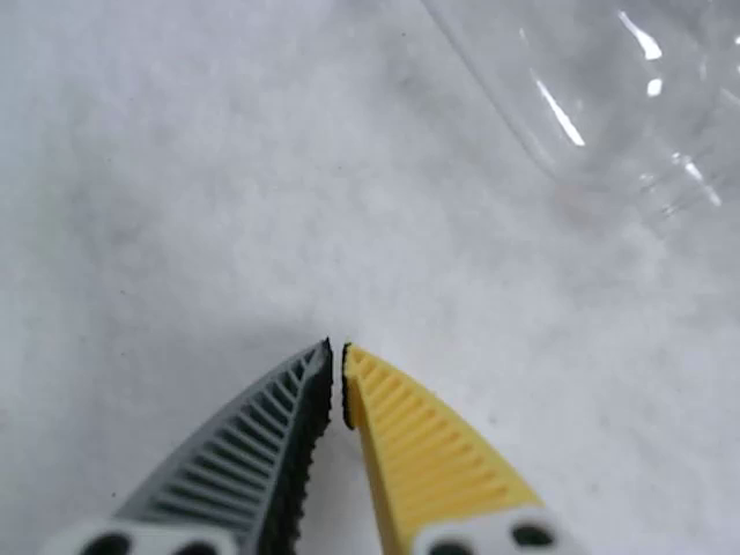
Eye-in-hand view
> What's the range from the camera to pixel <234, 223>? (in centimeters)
16.2
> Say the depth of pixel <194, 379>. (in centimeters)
15.6
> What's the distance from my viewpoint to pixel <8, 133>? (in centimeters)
18.2
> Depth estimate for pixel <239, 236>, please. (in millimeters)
161
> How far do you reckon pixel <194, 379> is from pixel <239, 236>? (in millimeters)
45
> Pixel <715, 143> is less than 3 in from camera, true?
no
